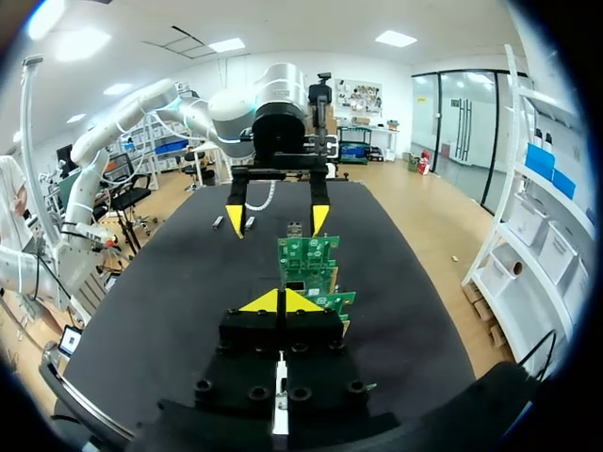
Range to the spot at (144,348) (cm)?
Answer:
approx. 19.9 centimeters
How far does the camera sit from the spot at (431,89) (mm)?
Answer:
approx. 2731 millimeters
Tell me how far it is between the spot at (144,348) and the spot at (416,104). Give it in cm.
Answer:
approx. 530.0 centimeters
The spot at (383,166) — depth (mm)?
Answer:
approx. 3530 millimeters
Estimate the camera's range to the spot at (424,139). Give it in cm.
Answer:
approx. 347.1 centimeters
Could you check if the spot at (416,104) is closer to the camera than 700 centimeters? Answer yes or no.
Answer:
yes
